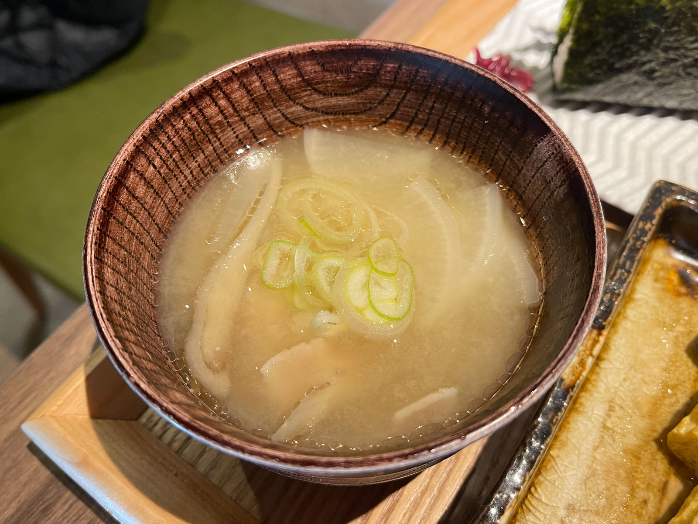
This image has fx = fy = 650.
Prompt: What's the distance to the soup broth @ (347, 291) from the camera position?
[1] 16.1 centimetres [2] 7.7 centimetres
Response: [1]

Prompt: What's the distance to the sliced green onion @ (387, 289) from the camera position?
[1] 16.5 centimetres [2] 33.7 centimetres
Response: [1]

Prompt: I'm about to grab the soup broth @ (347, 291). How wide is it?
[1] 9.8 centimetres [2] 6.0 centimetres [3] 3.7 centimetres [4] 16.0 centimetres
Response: [1]

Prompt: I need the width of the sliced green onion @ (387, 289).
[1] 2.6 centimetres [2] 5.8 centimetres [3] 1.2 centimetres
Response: [3]

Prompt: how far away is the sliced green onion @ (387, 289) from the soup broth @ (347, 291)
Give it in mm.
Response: 11 millimetres.

